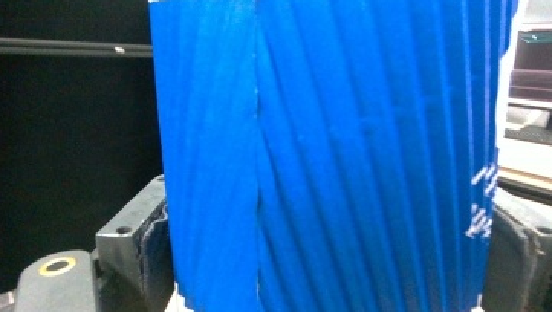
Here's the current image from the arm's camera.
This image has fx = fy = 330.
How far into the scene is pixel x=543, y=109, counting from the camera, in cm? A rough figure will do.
148 centimetres
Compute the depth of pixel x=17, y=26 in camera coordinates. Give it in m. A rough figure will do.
0.97 metres
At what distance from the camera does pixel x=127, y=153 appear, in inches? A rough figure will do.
50 inches
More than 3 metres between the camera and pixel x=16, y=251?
no
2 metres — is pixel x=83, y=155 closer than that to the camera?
yes
